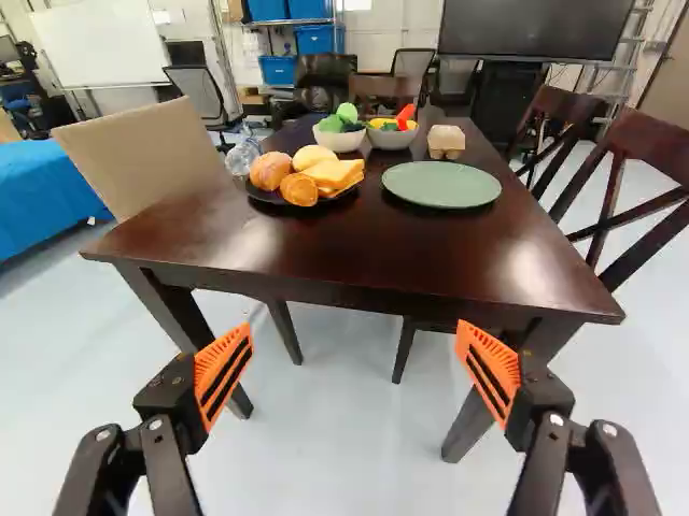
Find the depth of the browned roll seen at [270, 170]. Tell me briefly.
546 mm from the camera.

Any idea how far the pale yellow bun seen at [314, 157] is from the white bowl seen at [338, 142]? Tell me briefly.
I'd say 171 mm.

Say whether the grey bowl seen at [392, 140] sits closer to the lens than the pale yellow bun seen at [314, 157] does.
no

Checking: how far is the red pepper seen at [405, 115] from the grey bowl seen at [392, 140]? Tell me briefly.
The distance is about 131 mm.

depth from camera for the red pepper seen at [405, 115]
Tell me briefly.
Somewhere near 809 mm.

How far does the camera sit from the white bowl seen at [338, 142]? Tell me briefly.
Maybe 740 mm.

Camera distance of the surface at [303, 307]? Tell me briefly.
Estimated at 1194 mm.

Let me know the depth of the surface at [464, 115]. Tell me briefly.
Looks like 3073 mm.

